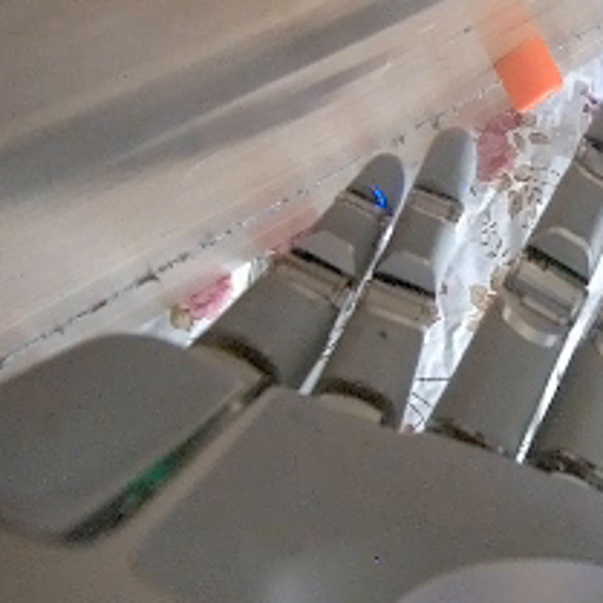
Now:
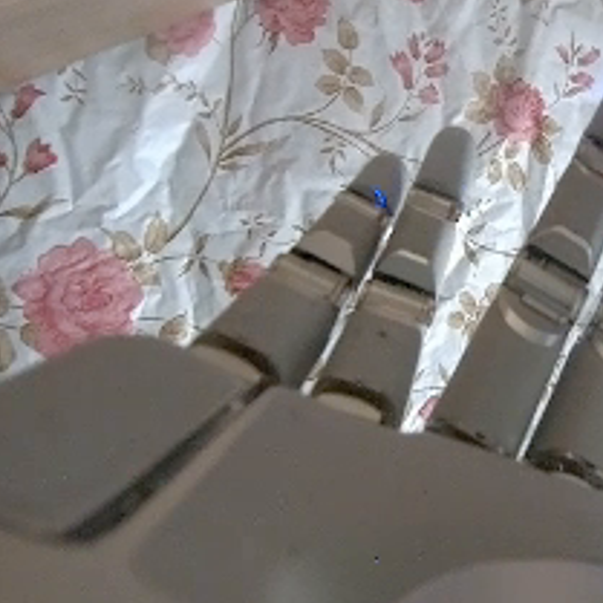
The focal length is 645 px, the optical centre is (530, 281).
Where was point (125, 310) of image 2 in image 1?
hidden
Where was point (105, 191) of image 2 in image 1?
hidden
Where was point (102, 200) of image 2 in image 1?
hidden
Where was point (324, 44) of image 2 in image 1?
hidden
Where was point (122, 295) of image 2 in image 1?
hidden
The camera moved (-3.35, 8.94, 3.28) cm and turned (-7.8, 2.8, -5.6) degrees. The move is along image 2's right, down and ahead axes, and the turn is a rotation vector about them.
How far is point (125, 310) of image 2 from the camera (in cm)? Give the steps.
Match in image 1: hidden, so can't triangulate
Depth by eye ≈ 50.0 cm
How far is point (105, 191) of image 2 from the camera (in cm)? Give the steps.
Match in image 1: hidden, so can't triangulate
Depth by eye ≈ 48.5 cm
